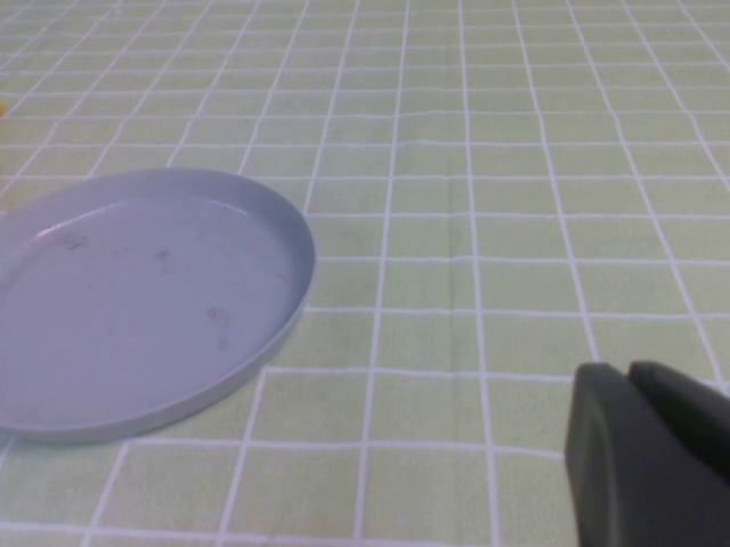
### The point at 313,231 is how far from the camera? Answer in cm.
About 39.0 centimetres.

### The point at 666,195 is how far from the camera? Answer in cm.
About 40.1 centimetres.

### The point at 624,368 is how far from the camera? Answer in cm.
About 30.4 centimetres.

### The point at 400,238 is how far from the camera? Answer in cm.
About 38.2 centimetres.

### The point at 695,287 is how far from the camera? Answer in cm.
About 34.2 centimetres.

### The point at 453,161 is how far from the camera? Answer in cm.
About 43.9 centimetres.

